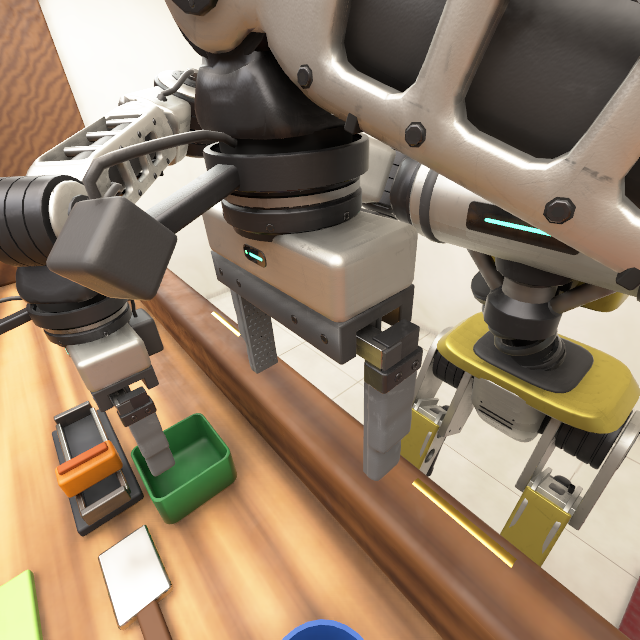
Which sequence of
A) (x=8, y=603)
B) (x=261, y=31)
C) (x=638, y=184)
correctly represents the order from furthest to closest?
(x=8, y=603) → (x=261, y=31) → (x=638, y=184)

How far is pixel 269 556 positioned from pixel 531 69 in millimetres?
374

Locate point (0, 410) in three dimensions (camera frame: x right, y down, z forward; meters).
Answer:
(-0.441, 0.125, 0.500)

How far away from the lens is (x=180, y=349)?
0.59 m

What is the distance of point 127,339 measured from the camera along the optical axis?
0.28m

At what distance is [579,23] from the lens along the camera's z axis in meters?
0.07

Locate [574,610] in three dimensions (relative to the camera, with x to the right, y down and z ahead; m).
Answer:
(0.152, 0.174, 0.217)

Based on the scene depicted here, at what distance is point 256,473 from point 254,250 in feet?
1.01

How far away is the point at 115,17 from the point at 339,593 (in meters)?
2.38

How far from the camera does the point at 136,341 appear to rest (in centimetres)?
28.2

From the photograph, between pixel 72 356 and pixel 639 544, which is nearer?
pixel 72 356

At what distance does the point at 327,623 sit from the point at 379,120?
0.985 feet

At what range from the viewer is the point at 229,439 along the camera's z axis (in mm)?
435

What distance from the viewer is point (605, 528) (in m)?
1.18

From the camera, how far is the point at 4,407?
0.50 metres

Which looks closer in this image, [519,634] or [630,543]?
[519,634]

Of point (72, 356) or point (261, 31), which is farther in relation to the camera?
point (72, 356)

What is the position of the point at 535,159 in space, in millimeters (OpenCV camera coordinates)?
(49, -36, 82)

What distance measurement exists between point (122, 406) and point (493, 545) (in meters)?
0.28

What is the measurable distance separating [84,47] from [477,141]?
2306mm

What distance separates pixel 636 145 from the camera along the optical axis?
6.7cm

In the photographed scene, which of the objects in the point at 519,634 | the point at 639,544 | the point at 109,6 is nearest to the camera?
the point at 519,634

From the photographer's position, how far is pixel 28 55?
60.14 inches
